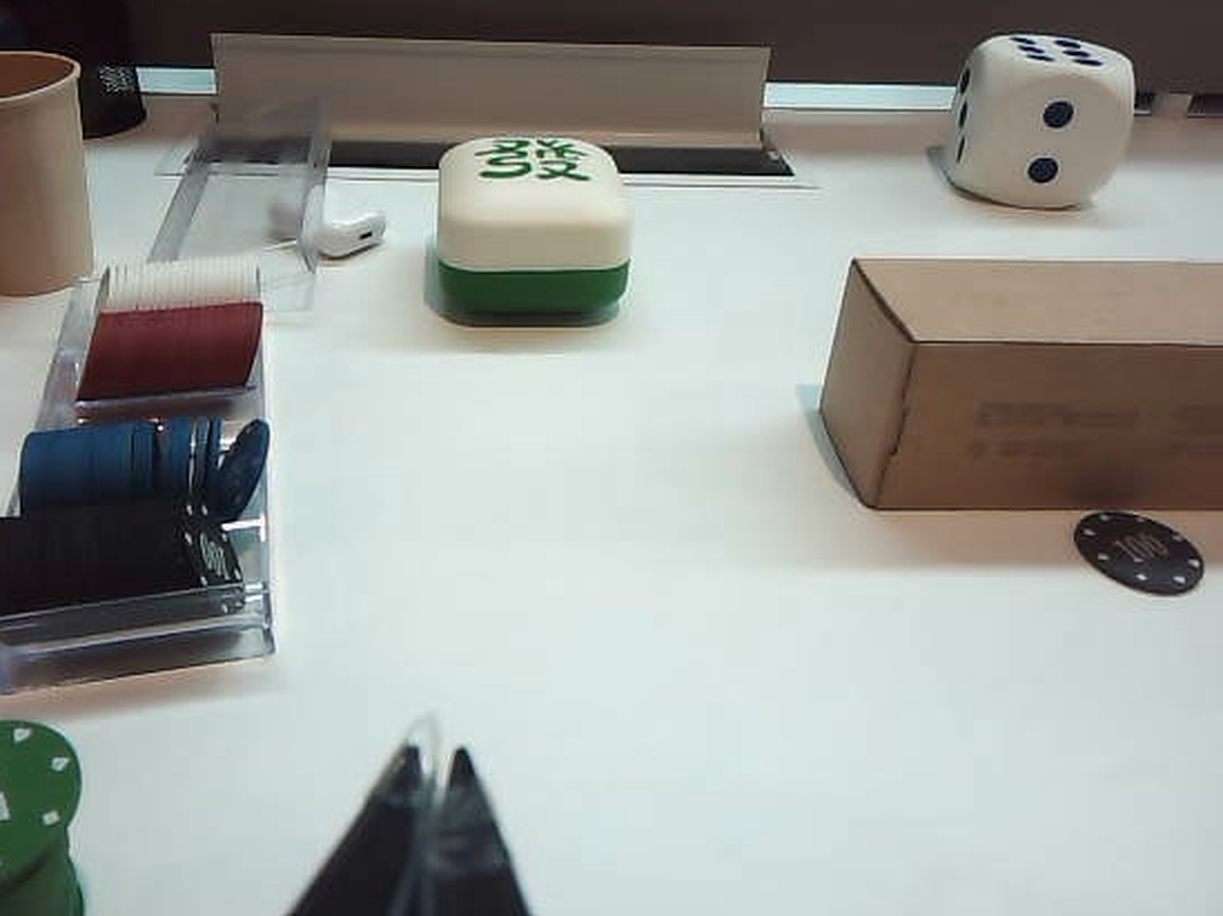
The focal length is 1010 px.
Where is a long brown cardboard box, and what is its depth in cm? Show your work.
Pixel: (1039, 384)
Endpoints: (1021, 510), (1022, 262)
Size in the image = √((1022 - 1021)² + (510 - 262)²) = 248 px
Actual size ≈ 8.8 cm
Depth = focal length · actual size / size in the image = 1010 · 8.8 / 248 = 35.8 cm
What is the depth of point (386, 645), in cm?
29.5
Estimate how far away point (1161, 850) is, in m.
0.247
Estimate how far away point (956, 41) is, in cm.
71.0
